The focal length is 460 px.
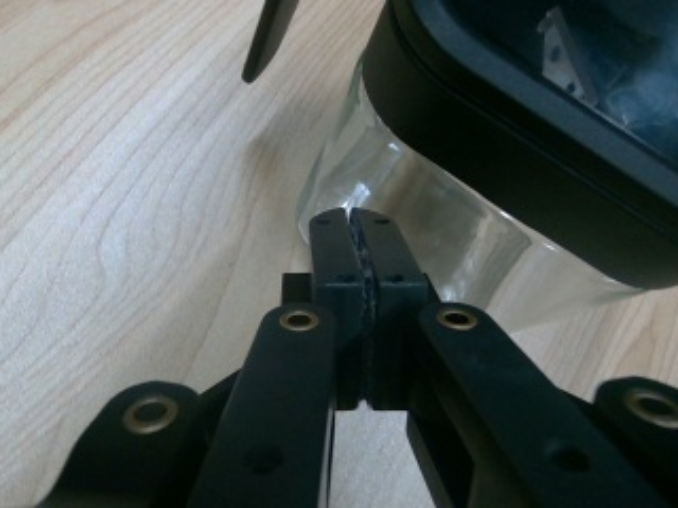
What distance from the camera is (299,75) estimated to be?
0.543ft

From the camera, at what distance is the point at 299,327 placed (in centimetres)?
7.5

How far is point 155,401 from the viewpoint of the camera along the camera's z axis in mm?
61

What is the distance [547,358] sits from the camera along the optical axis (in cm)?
15.3

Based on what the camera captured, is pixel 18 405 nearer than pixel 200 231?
Yes

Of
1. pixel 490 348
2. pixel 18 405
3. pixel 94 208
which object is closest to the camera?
pixel 490 348

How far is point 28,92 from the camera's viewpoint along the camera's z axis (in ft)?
0.46

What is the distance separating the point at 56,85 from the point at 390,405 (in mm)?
140

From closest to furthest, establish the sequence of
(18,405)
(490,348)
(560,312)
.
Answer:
(490,348) < (18,405) < (560,312)

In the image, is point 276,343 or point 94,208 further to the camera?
point 94,208

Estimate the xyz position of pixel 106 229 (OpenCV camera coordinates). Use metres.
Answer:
(-0.068, -0.007, 0.131)

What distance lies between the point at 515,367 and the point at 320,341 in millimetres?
28

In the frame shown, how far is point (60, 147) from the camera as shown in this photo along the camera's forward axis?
0.14 metres

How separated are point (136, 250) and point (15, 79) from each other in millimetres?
69

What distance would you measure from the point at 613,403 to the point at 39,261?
0.14 meters

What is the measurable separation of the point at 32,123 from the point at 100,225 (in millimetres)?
40

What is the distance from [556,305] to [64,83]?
178 mm

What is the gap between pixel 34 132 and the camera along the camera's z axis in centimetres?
13.5

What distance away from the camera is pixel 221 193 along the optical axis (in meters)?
0.14

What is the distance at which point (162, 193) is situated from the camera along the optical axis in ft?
0.46

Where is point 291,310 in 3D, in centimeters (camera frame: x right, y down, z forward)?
(-0.8, 1.0, 7.9)

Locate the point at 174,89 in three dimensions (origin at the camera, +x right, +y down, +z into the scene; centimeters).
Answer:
(-5.5, -5.5, 15.1)

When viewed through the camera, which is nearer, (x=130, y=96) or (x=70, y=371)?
(x=70, y=371)
